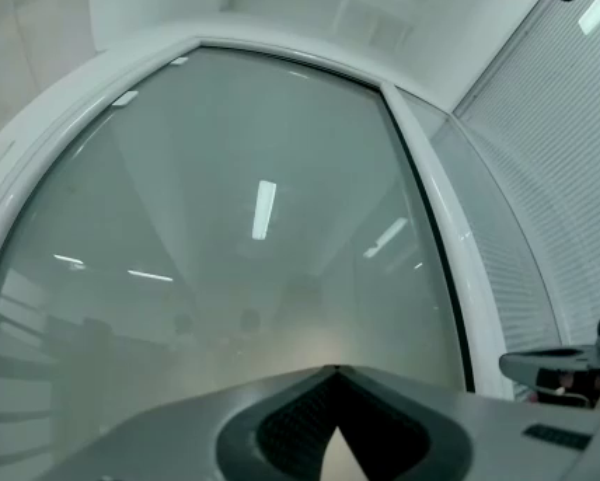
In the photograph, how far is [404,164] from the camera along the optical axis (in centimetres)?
56.8

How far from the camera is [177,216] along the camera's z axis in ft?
1.175

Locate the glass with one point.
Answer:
[201, 297]

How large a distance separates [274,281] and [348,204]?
0.751 feet

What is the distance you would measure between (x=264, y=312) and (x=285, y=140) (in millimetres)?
408

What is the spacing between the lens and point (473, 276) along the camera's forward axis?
0.325 meters

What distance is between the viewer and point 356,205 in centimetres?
44.1

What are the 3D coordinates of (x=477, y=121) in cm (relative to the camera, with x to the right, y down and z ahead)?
(84.8, -63.5, 76.8)

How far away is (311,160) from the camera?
49.3 centimetres

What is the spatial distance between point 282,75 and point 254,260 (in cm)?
76.4

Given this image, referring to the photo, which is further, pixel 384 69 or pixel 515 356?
pixel 384 69

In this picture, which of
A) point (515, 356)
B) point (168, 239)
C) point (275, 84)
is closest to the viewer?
point (515, 356)

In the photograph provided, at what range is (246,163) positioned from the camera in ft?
1.469

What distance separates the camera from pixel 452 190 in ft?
1.506

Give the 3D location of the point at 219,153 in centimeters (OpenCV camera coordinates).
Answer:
(-17.8, -18.8, 44.9)

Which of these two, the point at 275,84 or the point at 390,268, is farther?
the point at 275,84

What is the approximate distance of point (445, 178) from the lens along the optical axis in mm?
481

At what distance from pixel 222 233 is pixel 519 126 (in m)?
1.136
